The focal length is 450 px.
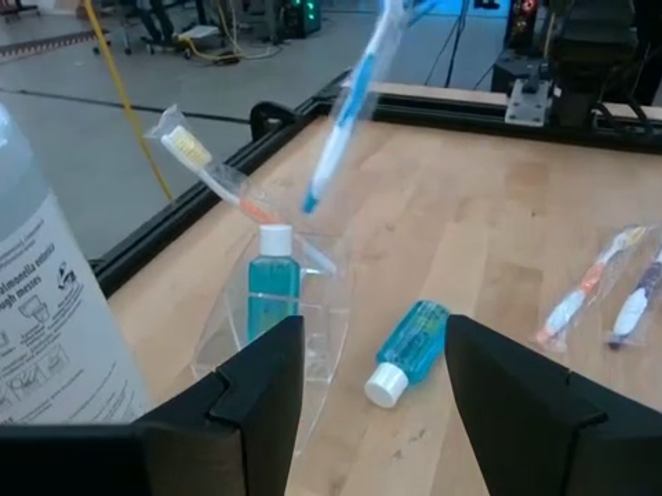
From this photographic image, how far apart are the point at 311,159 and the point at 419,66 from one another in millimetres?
3447

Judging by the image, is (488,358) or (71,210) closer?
(488,358)

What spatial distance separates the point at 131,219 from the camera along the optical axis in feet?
6.735

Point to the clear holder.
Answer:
(288, 310)

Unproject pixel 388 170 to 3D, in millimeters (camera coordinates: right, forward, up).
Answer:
(71, 556, 97)

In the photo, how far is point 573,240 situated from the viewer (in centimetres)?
42.5

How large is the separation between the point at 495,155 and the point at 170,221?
1.325ft

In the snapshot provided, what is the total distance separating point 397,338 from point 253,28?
497.6 centimetres

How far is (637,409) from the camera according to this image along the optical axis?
0.061 meters

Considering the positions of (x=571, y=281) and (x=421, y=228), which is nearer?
(x=571, y=281)

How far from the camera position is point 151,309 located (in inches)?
14.88

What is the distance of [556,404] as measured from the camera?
63mm

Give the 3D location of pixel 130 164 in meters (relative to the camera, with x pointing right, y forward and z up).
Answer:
(-1.136, 2.523, 0.472)

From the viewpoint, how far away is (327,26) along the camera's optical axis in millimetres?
4893

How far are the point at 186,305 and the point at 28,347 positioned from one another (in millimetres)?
221

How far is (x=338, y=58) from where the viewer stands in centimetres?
394.2

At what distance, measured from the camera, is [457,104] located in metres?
0.670

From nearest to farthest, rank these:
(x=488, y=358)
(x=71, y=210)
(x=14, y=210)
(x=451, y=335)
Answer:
(x=488, y=358) < (x=451, y=335) < (x=14, y=210) < (x=71, y=210)
